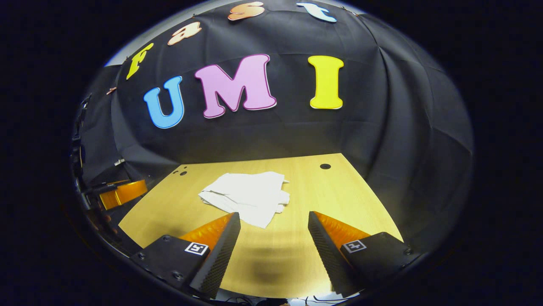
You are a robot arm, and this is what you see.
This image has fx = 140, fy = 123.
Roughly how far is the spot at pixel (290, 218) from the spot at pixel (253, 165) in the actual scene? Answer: 433 mm
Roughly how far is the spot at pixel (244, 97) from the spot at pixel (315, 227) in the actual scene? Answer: 628 mm
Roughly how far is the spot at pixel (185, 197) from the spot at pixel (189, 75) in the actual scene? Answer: 702 mm
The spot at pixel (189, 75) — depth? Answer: 489 mm
